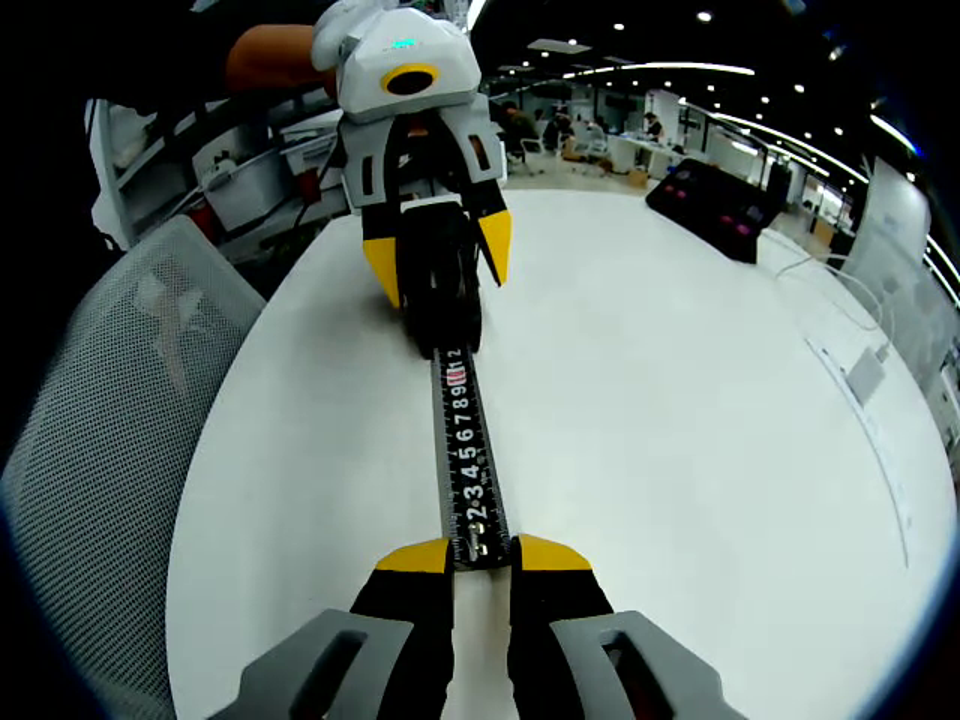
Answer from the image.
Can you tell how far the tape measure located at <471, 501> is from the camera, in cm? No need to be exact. 13 centimetres
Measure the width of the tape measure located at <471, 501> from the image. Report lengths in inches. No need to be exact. 1 inch
